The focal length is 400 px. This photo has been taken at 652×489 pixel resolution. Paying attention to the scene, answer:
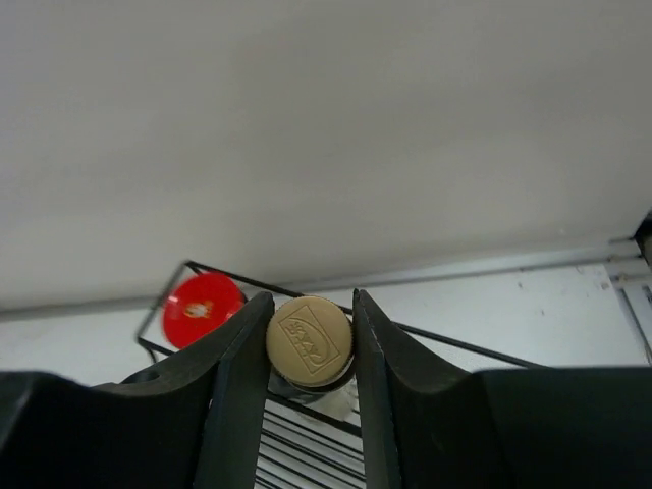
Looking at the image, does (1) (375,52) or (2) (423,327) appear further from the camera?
(2) (423,327)

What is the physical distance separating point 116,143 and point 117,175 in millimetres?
49

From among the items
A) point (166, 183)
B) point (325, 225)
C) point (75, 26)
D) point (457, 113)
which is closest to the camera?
point (75, 26)

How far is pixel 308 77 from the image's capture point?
1.139 feet

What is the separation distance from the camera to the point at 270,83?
350mm

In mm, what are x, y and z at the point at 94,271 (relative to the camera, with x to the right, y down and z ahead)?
(-358, 37, 611)

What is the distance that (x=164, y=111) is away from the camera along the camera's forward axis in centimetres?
37.2

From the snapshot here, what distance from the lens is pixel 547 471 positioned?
0.094 ft

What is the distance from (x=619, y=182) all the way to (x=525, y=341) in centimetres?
22.0

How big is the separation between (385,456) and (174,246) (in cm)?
53.6

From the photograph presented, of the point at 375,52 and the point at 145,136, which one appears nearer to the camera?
the point at 375,52

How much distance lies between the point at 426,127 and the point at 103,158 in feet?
1.10

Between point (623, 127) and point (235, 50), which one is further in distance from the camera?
point (623, 127)

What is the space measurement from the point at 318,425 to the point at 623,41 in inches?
19.86

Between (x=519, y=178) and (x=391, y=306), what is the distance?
0.782 ft

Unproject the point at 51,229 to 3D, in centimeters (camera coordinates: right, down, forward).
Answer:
(-36.2, -2.3, 52.1)

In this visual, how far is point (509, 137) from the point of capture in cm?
40.7

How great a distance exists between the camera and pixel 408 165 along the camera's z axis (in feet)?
1.43

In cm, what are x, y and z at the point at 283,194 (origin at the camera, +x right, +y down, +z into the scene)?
(-5.2, -6.3, 47.4)

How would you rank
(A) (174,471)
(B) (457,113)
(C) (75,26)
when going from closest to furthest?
(A) (174,471) < (C) (75,26) < (B) (457,113)

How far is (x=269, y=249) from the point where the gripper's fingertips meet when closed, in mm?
428

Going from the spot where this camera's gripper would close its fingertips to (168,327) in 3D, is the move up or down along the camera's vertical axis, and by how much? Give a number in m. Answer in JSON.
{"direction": "down", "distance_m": 0.041}

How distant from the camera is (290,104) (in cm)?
36.9

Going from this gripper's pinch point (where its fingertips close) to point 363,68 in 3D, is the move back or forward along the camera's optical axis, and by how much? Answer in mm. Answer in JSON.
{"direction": "forward", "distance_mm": 192}

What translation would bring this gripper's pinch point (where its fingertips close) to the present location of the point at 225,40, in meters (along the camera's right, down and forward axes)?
(-0.076, -0.184, 0.168)

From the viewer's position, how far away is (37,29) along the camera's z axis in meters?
0.31

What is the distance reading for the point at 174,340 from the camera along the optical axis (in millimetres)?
296
